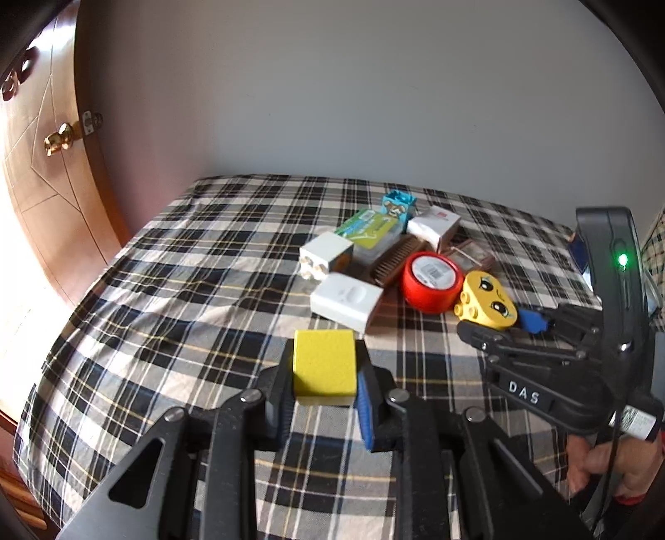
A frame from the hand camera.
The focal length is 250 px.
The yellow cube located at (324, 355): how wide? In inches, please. About 1.0 inches, judging by the image.
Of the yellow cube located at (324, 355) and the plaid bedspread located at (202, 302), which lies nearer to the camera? Closer: the yellow cube
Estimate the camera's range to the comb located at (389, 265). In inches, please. About 9.1 inches from the camera.
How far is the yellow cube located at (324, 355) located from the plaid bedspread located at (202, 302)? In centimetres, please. ~15.9 centimetres
